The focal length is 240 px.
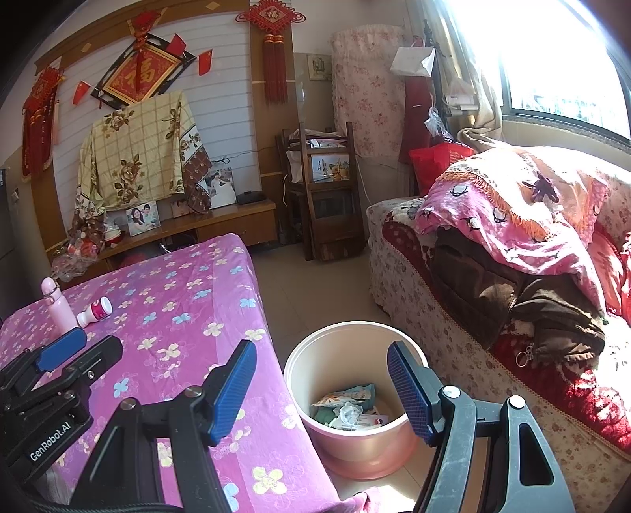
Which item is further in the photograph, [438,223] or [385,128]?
[385,128]

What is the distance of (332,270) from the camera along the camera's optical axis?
1.508 metres

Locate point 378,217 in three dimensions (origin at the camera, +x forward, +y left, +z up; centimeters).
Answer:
(88.0, -22.4, 23.0)

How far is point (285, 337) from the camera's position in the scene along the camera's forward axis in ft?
3.358

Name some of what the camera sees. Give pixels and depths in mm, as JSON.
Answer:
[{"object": "cream trash bin", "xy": [356, 442], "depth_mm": 337}]

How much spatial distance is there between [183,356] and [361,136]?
1.671 metres

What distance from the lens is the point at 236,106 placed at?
4.564 feet

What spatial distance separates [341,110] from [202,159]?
103.2 centimetres

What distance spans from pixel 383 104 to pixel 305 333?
5.011 ft

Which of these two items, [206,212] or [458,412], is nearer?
[458,412]

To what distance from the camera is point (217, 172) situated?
5.148ft

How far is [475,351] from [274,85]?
2.002 metres

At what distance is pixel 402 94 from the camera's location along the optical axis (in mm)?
1211

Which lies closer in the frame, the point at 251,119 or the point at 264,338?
the point at 264,338

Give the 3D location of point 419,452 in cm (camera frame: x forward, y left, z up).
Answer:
(52.2, -28.6, -50.1)

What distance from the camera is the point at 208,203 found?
60.22 inches

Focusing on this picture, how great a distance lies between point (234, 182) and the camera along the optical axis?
1654 mm

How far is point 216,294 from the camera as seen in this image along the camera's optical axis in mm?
509
